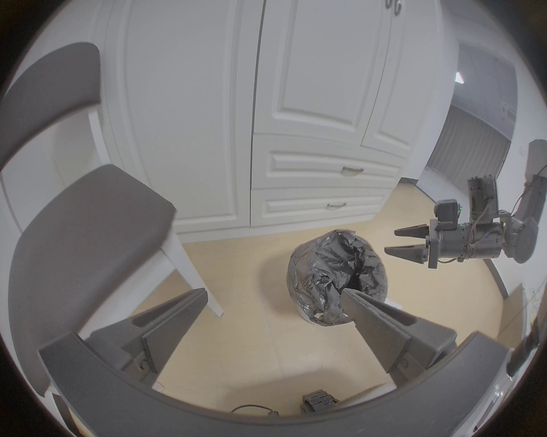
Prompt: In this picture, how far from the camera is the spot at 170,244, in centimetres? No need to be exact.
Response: 16 cm

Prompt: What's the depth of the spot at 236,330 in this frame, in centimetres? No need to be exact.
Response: 39 cm

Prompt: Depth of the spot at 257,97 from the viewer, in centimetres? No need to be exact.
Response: 30 cm

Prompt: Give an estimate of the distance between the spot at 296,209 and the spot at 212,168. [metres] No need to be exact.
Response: 0.37 m

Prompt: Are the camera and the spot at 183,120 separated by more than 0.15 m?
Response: yes

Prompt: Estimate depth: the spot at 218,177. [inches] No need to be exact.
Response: 17 in

